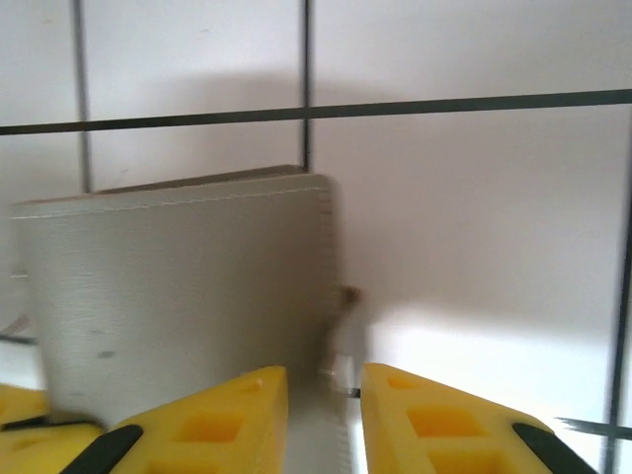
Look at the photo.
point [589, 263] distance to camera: 11.6 cm
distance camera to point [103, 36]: 15.7 cm
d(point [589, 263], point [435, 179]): 5.2 cm
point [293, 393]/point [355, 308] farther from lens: point [355, 308]
